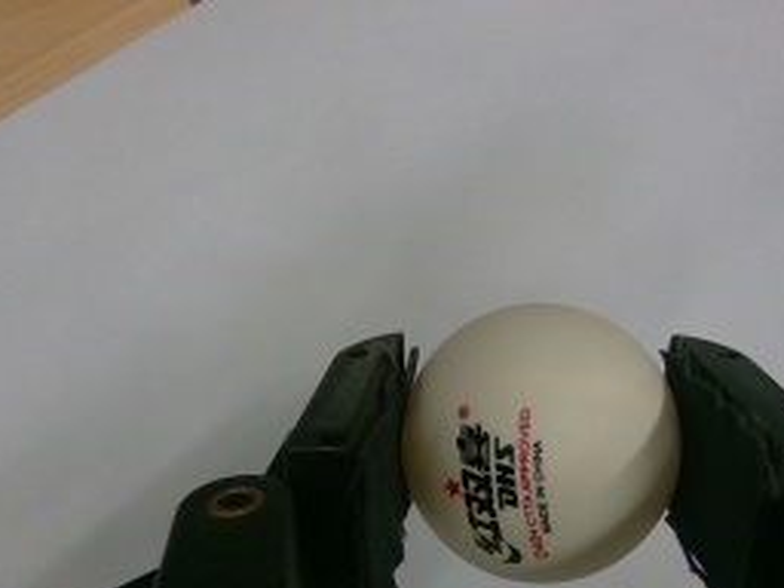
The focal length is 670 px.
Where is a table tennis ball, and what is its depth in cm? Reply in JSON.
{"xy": [540, 424], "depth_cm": 8.1}
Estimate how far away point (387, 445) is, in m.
0.09
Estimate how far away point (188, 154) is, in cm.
23.1
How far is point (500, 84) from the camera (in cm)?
25.4
